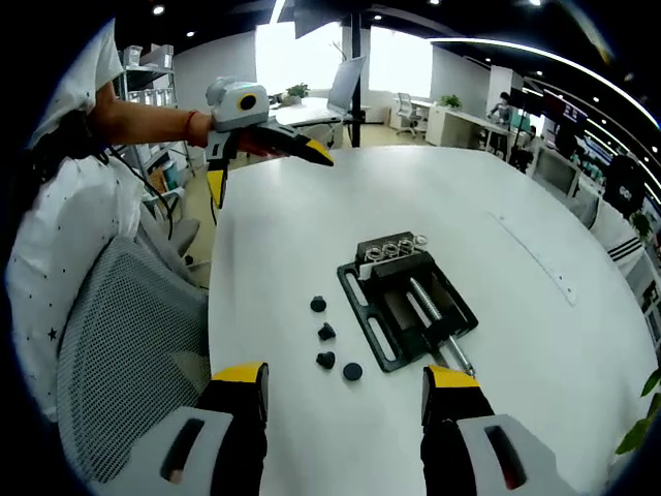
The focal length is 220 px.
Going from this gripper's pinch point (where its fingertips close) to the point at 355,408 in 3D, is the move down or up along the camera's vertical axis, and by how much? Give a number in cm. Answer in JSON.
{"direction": "down", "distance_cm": 7.8}

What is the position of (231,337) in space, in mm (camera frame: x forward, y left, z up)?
(224, 128, -88)

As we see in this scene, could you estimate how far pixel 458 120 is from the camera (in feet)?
9.264

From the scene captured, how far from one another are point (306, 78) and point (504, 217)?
14.585 ft

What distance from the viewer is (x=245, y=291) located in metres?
0.270

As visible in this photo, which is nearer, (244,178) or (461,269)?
(461,269)

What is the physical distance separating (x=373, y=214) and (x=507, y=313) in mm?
282

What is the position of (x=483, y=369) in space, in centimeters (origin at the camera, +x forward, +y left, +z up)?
(19.2, -16.5, -12.3)

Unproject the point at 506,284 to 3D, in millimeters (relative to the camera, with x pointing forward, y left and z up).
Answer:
(276, -264, -35)

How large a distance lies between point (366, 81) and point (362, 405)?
16.480 feet

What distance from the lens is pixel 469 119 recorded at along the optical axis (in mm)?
2469

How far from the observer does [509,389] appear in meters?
0.168

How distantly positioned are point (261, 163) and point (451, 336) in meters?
0.656

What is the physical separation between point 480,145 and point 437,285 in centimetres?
451.0

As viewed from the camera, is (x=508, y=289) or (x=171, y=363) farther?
(x=508, y=289)

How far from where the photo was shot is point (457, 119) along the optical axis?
2.813m

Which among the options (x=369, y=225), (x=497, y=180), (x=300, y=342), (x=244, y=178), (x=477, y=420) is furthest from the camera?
(x=497, y=180)

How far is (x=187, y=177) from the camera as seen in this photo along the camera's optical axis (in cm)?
234.6

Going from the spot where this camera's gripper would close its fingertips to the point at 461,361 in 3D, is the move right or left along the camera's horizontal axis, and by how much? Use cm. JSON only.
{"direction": "right", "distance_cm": 11.0}

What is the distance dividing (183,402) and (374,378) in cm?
21.2

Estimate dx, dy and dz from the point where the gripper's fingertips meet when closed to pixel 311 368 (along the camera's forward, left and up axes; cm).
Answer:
(7.9, 3.4, -4.6)

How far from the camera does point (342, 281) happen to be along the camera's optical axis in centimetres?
27.7

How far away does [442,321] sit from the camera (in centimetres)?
19.5

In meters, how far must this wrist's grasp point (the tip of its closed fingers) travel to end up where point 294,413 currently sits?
0.106

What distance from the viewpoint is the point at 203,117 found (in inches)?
8.96

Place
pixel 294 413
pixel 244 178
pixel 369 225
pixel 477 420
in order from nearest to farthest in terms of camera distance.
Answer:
pixel 477 420 → pixel 294 413 → pixel 369 225 → pixel 244 178

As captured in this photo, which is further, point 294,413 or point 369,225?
point 369,225
